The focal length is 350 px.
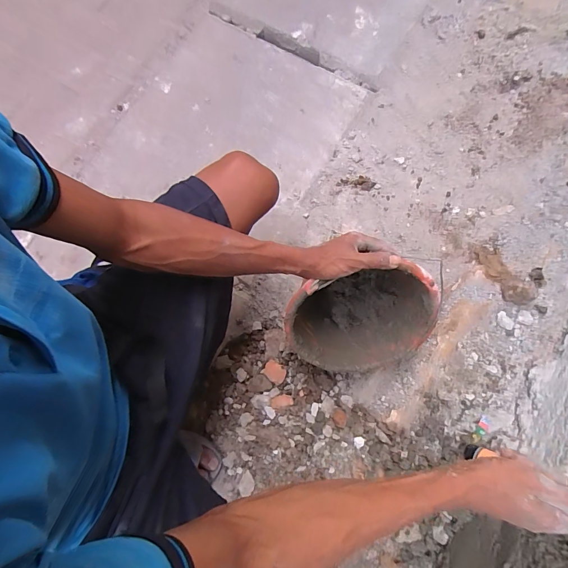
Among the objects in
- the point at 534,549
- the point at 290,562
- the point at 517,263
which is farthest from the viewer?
the point at 517,263

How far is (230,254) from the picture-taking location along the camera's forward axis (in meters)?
0.450

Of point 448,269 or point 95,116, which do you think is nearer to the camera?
point 448,269

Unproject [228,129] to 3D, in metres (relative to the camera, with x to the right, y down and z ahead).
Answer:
(-0.138, -0.380, 0.869)

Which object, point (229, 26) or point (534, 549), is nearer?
point (534, 549)

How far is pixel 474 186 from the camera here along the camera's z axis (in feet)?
2.524

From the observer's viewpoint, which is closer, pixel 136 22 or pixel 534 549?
pixel 534 549

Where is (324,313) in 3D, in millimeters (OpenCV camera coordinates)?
(81, 59, 700)

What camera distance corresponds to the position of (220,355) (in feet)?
2.499

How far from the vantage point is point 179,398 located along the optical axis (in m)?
0.487

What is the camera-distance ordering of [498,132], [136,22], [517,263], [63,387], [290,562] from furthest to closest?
[136,22]
[498,132]
[517,263]
[290,562]
[63,387]

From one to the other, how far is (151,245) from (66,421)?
194mm

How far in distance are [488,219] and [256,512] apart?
2.308 feet

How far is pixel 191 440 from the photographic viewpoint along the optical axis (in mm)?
713

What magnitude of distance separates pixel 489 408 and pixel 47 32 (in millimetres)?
1511

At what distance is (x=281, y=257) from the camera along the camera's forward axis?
489 mm

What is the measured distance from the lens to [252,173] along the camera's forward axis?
1.709ft

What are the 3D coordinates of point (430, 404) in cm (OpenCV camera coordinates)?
(27.9, 22.9, 67.0)

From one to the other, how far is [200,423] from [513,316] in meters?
0.655

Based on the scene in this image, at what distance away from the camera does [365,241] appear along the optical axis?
1.711ft

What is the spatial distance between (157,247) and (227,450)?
1.602ft

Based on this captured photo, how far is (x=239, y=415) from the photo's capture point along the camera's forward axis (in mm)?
725

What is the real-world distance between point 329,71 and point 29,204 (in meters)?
0.873
